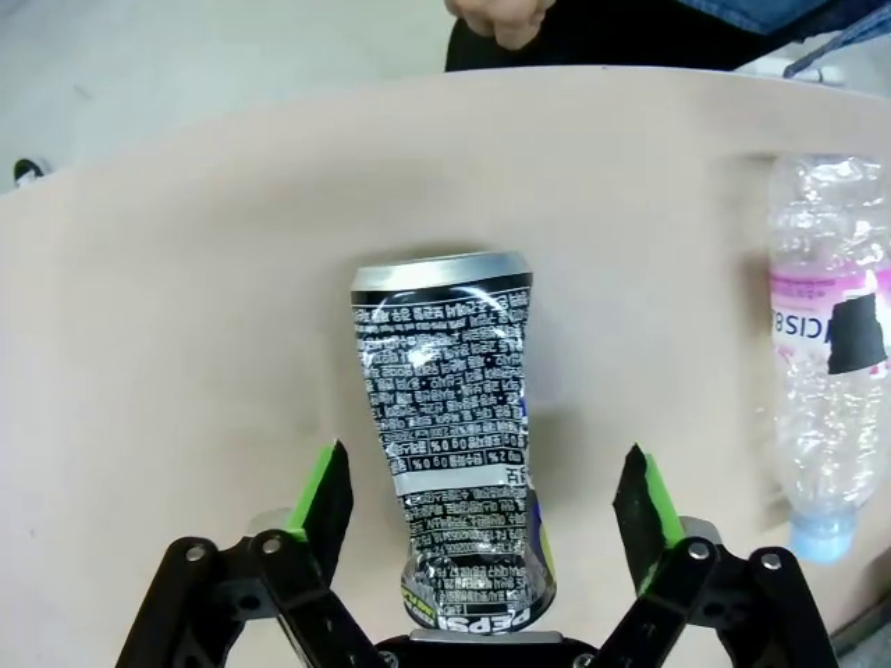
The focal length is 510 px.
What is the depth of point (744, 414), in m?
0.182
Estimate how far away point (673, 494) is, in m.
0.184
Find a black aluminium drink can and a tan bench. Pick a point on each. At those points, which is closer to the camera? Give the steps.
Black aluminium drink can: at (446, 404), depth: about 12.3 cm
Tan bench: at (169, 350), depth: about 15.7 cm
Depths: 12.3 < 15.7
Closer to the camera: black aluminium drink can
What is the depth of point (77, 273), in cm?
14.9
